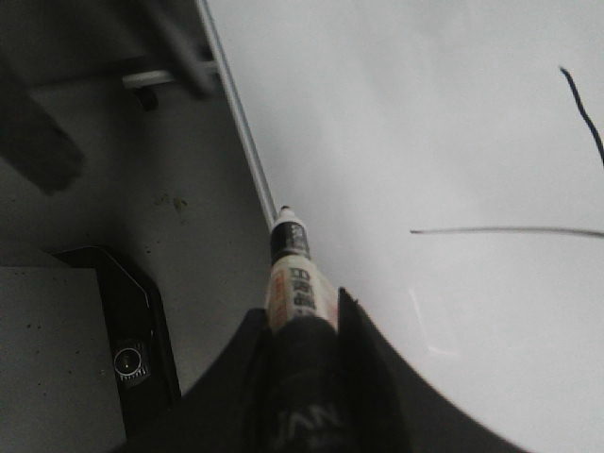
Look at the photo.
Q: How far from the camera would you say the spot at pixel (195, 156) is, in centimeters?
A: 118.2 centimeters
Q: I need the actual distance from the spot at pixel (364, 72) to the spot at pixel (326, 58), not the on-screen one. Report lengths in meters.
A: 0.037 meters
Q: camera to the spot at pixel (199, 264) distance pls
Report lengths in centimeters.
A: 110.7 centimeters
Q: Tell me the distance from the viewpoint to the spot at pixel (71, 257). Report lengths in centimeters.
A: 95.8 centimeters
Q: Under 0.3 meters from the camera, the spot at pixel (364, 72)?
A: no
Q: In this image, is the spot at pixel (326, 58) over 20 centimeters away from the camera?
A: yes
